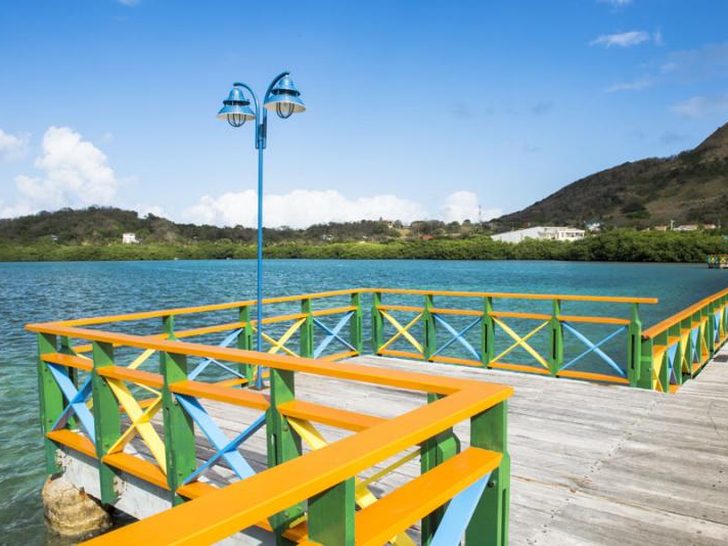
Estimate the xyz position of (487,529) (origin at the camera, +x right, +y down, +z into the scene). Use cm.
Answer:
(42, 88, 181)

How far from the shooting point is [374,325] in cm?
854

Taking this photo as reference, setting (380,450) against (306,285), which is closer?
(380,450)

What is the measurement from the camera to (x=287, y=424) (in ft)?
7.59

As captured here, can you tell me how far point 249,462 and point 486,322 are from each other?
14.4 ft

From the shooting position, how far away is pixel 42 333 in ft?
13.5

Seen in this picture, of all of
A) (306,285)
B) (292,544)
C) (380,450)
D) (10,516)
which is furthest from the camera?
(306,285)

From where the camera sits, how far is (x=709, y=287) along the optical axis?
140 feet

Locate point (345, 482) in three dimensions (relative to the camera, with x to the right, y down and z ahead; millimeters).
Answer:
(-44, 493, 1249)

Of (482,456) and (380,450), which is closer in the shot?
(380,450)

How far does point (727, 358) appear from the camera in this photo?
934 centimetres

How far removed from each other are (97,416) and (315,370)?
87.0 inches

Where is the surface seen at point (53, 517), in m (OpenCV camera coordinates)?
(-2.48, 1.96, 4.27)

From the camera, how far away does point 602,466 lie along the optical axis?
378 cm

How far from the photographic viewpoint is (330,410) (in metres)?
2.19

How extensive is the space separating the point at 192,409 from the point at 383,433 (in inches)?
67.1

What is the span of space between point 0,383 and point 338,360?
8.93 m

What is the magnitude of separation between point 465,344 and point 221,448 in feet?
19.1

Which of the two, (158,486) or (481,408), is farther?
(158,486)

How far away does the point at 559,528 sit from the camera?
2954 millimetres

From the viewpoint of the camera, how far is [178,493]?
315cm

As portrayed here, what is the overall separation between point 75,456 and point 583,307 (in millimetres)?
35007

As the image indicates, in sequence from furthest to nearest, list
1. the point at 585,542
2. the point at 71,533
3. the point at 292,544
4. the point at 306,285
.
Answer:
the point at 306,285 > the point at 71,533 > the point at 585,542 > the point at 292,544
